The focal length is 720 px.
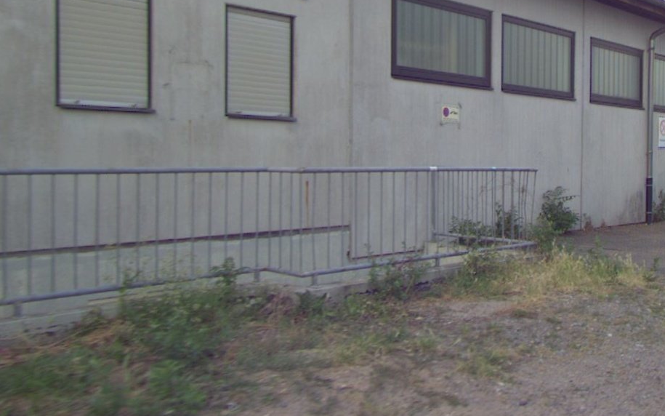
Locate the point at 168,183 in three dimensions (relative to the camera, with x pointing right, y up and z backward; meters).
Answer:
(-1.43, 0.21, -6.61)

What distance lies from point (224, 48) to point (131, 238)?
1865 millimetres

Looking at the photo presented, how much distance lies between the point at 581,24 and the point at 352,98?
16.0ft

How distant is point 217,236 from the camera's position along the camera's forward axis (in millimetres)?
6912

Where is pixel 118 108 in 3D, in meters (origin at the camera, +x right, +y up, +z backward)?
(-1.77, 0.80, -6.26)

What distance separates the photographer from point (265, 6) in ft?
23.4

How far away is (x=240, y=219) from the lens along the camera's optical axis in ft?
22.8

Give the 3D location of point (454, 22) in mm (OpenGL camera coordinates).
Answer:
(1604, 2346, -9262)

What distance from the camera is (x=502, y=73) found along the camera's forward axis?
9497 millimetres

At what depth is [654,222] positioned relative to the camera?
11.9 meters

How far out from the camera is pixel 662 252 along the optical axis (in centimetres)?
834

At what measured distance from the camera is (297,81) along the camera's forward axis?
7.41 meters

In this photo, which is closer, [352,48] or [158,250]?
[158,250]

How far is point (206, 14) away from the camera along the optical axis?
6.70 meters

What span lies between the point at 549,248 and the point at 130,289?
163 inches

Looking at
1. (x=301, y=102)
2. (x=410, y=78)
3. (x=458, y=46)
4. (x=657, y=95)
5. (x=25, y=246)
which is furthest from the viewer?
(x=657, y=95)

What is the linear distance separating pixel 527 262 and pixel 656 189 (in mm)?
7097

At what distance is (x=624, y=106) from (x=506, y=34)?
339 centimetres

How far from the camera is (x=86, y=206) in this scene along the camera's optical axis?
5.50 meters

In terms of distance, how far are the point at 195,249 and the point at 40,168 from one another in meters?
1.25

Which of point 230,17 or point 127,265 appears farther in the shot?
point 230,17

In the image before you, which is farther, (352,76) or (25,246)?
(352,76)

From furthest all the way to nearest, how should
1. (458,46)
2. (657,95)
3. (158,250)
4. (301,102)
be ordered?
1. (657,95)
2. (458,46)
3. (301,102)
4. (158,250)
